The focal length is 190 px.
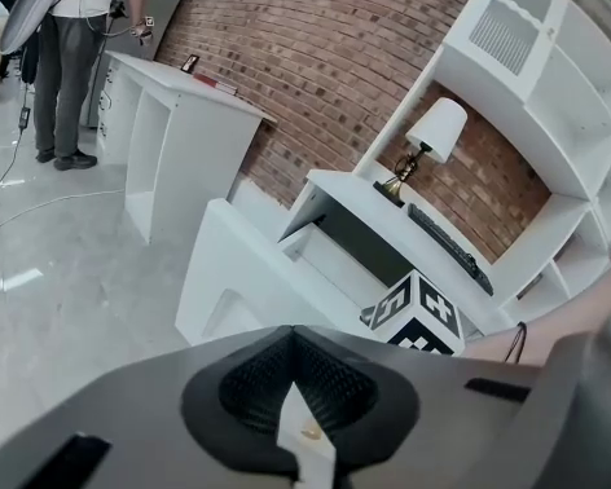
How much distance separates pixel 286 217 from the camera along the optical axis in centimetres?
35.0

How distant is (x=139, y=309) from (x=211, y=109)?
0.837 meters

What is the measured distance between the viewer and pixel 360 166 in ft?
1.899

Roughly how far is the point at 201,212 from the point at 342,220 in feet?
2.635

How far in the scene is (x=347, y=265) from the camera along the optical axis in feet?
1.423

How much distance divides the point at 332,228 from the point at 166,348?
0.756m

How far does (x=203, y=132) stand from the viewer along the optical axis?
63.6 centimetres

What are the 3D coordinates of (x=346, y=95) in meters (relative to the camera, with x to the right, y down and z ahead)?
(0.201, -0.689, 0.761)

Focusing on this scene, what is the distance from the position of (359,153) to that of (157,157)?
1.040 meters

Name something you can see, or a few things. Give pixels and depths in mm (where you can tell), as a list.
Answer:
- dark keyboard (445, 241): 580 mm
- grey floor (5, 277)
- brick wall (316, 31)
- white desk (374, 206)
- lamp (426, 141): 495 mm

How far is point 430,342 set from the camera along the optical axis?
136 mm

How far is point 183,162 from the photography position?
25.87 inches

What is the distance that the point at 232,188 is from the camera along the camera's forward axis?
1.151 m

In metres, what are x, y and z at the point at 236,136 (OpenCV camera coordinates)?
(-0.315, -0.500, 0.792)

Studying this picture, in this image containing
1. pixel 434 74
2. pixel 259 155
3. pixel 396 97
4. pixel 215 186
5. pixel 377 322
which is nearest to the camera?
pixel 377 322

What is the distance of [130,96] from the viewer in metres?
0.748

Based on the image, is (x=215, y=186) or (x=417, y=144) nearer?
(x=417, y=144)
